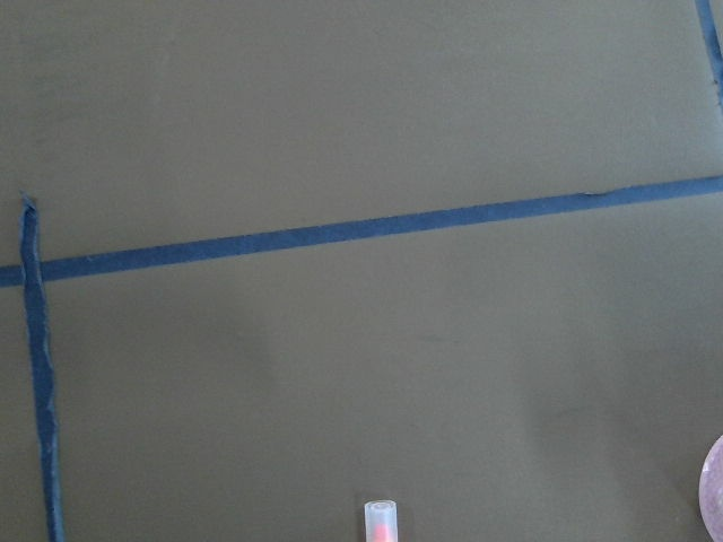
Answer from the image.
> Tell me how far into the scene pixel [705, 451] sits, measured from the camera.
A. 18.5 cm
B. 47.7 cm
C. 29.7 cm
C
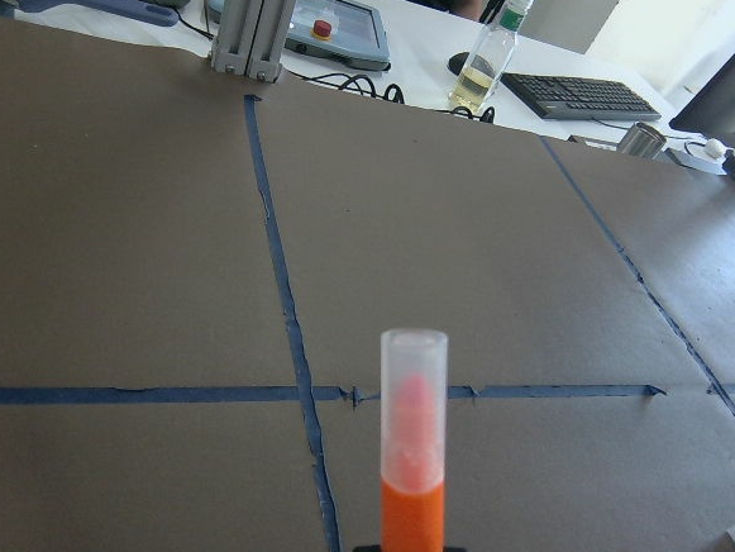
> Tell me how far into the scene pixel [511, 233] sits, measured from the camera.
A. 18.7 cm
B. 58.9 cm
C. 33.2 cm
B
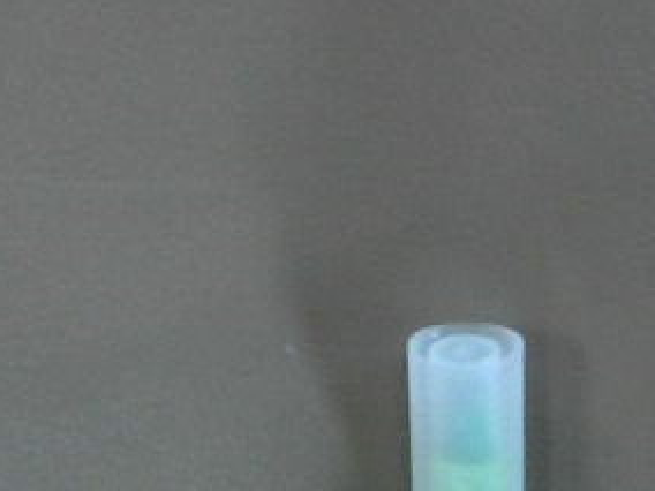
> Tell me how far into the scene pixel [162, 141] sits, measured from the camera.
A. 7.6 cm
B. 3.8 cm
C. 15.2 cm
C
